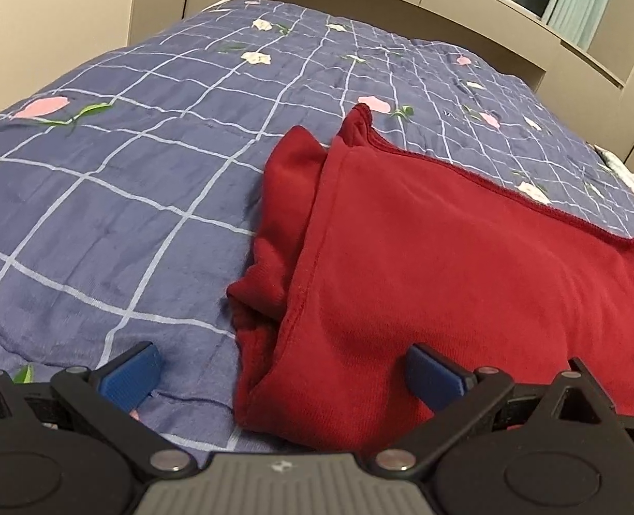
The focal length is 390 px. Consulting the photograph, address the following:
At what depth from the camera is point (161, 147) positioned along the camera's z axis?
0.770 ft

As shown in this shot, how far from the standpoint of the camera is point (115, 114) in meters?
0.25

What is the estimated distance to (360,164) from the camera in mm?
241

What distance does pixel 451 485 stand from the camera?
52 mm

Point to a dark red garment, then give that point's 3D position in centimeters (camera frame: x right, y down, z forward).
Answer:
(461, 270), at (8.0, 0.7, 20.0)

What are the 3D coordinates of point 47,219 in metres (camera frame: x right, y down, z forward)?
(-0.135, -0.019, 0.158)

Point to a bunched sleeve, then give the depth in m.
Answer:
(280, 229), 0.191 m

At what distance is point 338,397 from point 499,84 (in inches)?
39.43

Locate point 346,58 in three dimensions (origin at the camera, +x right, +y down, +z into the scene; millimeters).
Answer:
(54, -328, 573)

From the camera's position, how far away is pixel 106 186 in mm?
189

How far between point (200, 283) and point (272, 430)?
7.7 centimetres

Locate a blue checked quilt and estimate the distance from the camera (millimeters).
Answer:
(73, 208), 170 millimeters

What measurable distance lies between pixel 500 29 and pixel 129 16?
165.3 cm

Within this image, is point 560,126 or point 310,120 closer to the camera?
point 310,120

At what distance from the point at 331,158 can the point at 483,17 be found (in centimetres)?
158.8

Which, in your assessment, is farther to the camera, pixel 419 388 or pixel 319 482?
pixel 419 388

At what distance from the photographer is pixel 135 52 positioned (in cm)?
37.7

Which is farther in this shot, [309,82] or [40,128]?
[309,82]

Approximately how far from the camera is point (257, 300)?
16.0cm

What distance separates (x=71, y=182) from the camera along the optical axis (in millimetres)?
180
